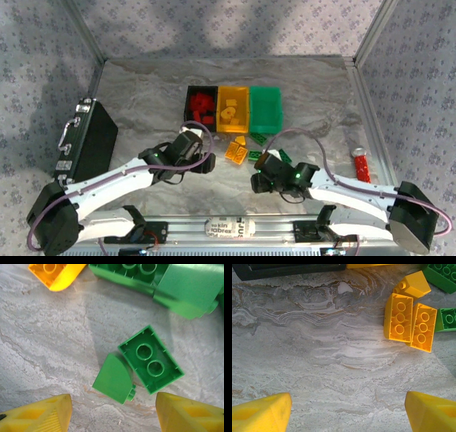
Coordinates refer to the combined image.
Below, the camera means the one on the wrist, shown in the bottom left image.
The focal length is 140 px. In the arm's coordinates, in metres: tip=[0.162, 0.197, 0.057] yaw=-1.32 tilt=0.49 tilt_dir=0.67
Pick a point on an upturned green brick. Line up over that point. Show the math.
Upturned green brick: at (151, 358)
Where the gripper would land: (117, 393)
Error right in the image ≈ 0.026 m
Error up in the image ≈ 0.026 m
Image right, in the arm's axes = (cos(yaw), sin(yaw)) = (cos(-1.32), sin(-1.32)) = (0.248, -0.969)
Image up, in the arm's axes = (-sin(yaw), cos(yaw)) = (0.969, 0.248)
Move = error right * image right + error up * image up = 0.026 * (0.248, -0.969) + 0.026 * (0.969, 0.248) = (0.032, -0.019) m
Target = tip + move = (0.162, 0.197) + (0.032, -0.019) = (0.194, 0.178) m
Distance to move = sqrt(0.032^2 + (-0.019)^2) = 0.037 m
Lined up to begin with (within 0.02 m)? 0.037 >= 0.02, so no
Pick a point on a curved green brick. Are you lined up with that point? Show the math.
Curved green brick: at (114, 377)
Where the gripper would land: (117, 393)
Error right in the image ≈ -0.002 m
Error up in the image ≈ 0.012 m
Image right, in the arm's axes = (cos(yaw), sin(yaw)) = (cos(-1.32), sin(-1.32)) = (0.248, -0.969)
Image up, in the arm's axes = (-sin(yaw), cos(yaw)) = (0.969, 0.248)
Move = error right * image right + error up * image up = -0.002 * (0.248, -0.969) + 0.012 * (0.969, 0.248) = (0.011, 0.005) m
Target = tip + move = (0.162, 0.197) + (0.011, 0.005) = (0.173, 0.202) m
Distance to move = sqrt(0.011^2 + 0.005^2) = 0.012 m
Lined up (within 0.02 m)? 0.012 < 0.02, so yes
